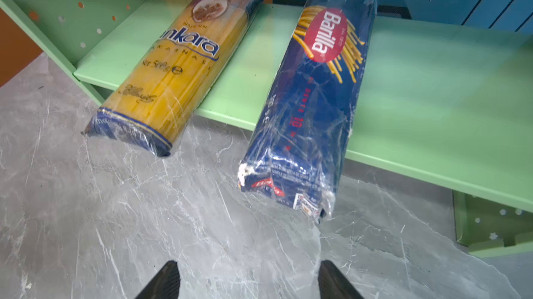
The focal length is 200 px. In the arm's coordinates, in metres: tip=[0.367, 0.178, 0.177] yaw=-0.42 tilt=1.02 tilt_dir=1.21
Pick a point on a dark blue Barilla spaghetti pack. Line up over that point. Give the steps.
Dark blue Barilla spaghetti pack: pixel (310, 112)
Spot straight below the gripper: (263, 280)
Error right in the picture ≈ 0.040 m
Error up in the picture ≈ 0.082 m
Picture right, in the arm's axes = (cos(yaw), sin(yaw)) = (cos(-0.42), sin(-0.42)) = (0.913, -0.408)
Picture up, in the arm's axes = (-sin(yaw), cos(yaw)) = (0.408, 0.913)
Move = error right × picture right + error up × picture up = 0.040 × (0.913, -0.408) + 0.082 × (0.408, 0.913) = (0.070, 0.059) m
Target = tip + move = (0.367, 0.178) + (0.070, 0.059) = (0.437, 0.237) m
Length of the move = √(0.070² + 0.059²) = 0.092 m
Lined up before the move (within 0.02 m)? 0.092 ≥ 0.02, so no
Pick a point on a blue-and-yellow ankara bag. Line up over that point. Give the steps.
Blue-and-yellow ankara bag: pixel (170, 84)
Spot straight below the gripper: (263, 280)
Error right in the picture ≈ -0.068 m
Error up in the picture ≈ 0.135 m
Picture right, in the arm's axes = (cos(yaw), sin(yaw)) = (cos(-0.42), sin(-0.42)) = (0.913, -0.408)
Picture up, in the arm's axes = (-sin(yaw), cos(yaw)) = (0.408, 0.913)
Move = error right × picture right + error up × picture up = -0.068 × (0.913, -0.408) + 0.135 × (0.408, 0.913) = (-0.007, 0.151) m
Target = tip + move = (0.367, 0.178) + (-0.007, 0.151) = (0.360, 0.329) m
Length of the move = √((-0.007)² + 0.151²) = 0.151 m
Lined up before the move (within 0.02 m)? 0.151 ≥ 0.02, so no
